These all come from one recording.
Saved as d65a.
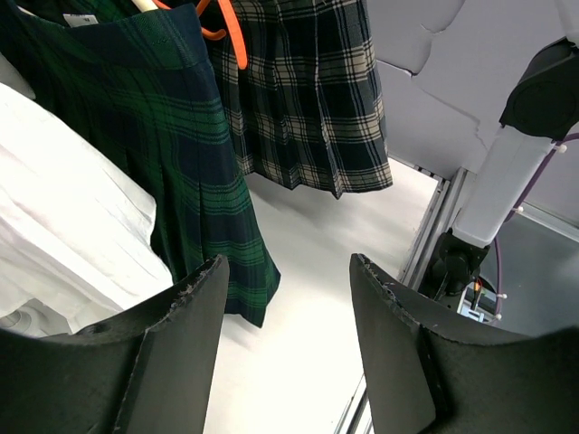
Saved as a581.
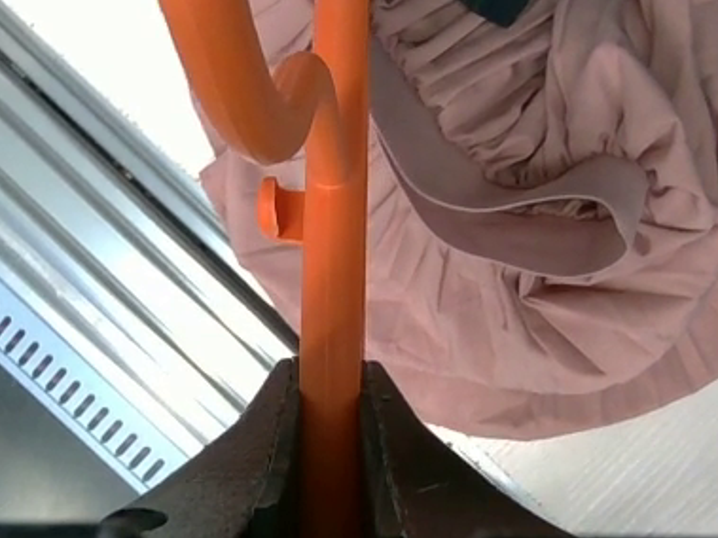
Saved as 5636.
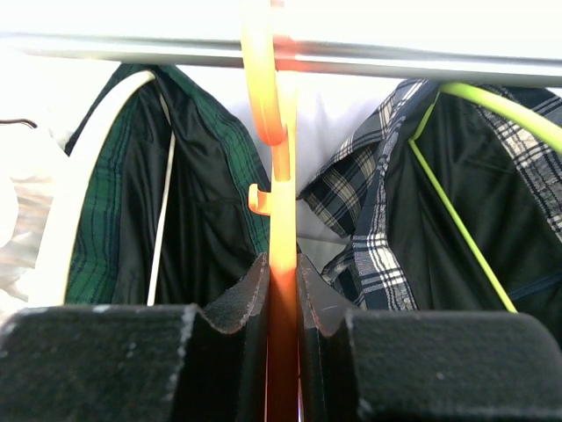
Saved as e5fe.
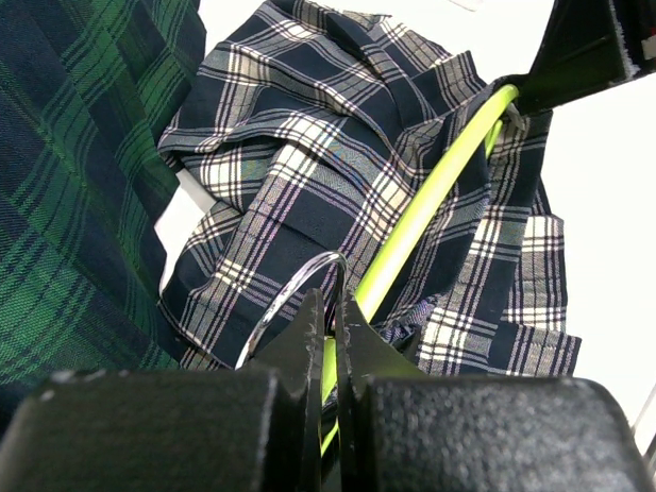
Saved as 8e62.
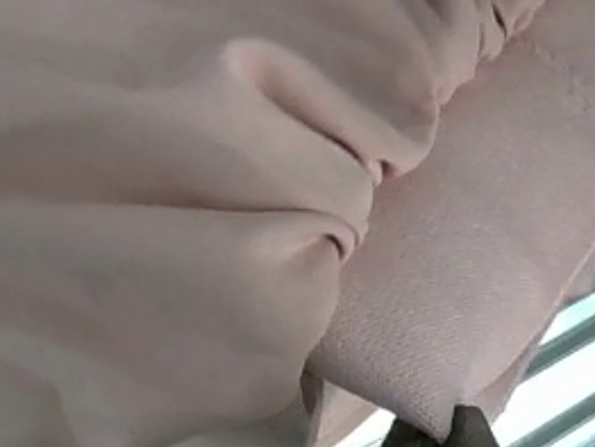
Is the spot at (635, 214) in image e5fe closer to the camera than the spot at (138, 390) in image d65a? No
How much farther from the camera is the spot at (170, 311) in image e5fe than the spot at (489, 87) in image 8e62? 94 millimeters
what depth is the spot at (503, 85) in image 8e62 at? 182 millimeters
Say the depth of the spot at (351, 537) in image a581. 122 millimeters
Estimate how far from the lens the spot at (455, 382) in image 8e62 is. 147 millimeters
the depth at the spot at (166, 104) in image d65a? 298 millimeters
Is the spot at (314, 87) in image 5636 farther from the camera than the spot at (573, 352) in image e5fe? Yes
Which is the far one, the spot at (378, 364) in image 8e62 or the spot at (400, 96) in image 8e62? The spot at (400, 96) in image 8e62
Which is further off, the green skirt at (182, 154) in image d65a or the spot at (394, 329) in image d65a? The green skirt at (182, 154) in image d65a
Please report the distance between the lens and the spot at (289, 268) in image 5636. 123 millimeters
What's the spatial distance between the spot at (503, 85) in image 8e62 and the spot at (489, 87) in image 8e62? 3 millimeters
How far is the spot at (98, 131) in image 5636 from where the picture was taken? 174 millimeters
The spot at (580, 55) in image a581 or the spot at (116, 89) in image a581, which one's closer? The spot at (580, 55) in image a581
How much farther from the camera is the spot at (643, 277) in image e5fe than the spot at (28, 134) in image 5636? 101 millimeters
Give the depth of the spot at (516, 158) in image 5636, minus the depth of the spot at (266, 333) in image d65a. -312 millimeters
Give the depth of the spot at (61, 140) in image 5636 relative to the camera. 241 millimeters
